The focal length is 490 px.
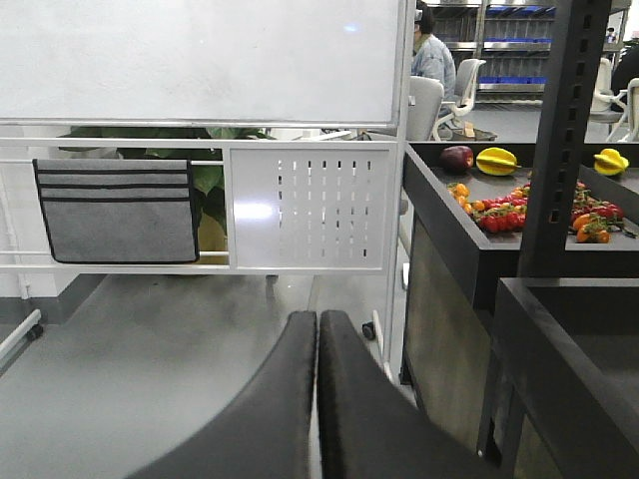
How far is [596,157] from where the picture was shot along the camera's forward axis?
1.325 metres

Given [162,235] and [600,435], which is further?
[162,235]

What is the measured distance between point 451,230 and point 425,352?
49.8cm

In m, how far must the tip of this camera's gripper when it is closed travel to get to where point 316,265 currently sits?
1.304

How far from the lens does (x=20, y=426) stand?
1.397 m

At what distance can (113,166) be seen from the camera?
51.23 inches

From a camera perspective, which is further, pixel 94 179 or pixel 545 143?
pixel 94 179

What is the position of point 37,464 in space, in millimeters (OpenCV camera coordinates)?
(-715, 616, 1272)

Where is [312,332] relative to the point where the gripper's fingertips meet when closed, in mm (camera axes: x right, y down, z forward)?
(-1, -7, -18)

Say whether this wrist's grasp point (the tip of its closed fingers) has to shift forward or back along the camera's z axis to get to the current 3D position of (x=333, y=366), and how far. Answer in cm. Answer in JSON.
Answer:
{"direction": "back", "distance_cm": 3.0}

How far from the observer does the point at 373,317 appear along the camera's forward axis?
179.0 centimetres

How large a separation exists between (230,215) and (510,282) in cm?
88.3

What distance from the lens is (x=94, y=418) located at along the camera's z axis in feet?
4.690

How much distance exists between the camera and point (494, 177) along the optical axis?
1311 mm

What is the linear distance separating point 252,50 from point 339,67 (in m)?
0.218

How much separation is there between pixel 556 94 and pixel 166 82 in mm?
943

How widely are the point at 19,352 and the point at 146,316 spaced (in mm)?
430

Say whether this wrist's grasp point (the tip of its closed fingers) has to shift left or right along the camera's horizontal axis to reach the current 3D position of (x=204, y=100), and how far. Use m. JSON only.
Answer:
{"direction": "left", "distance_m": 0.285}

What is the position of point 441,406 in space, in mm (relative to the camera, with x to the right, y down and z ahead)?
(283, 416, 1133)

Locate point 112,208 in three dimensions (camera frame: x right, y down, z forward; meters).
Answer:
(-0.551, -0.044, 1.337)

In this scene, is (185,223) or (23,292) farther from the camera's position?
(23,292)

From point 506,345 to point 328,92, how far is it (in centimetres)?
81.8

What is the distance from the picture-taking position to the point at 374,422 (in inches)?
2.84

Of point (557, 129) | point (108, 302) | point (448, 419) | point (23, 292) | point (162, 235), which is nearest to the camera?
point (557, 129)

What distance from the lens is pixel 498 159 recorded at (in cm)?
130.9

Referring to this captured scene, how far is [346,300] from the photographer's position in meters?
2.086

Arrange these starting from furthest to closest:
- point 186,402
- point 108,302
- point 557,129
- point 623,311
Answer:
point 108,302, point 186,402, point 623,311, point 557,129
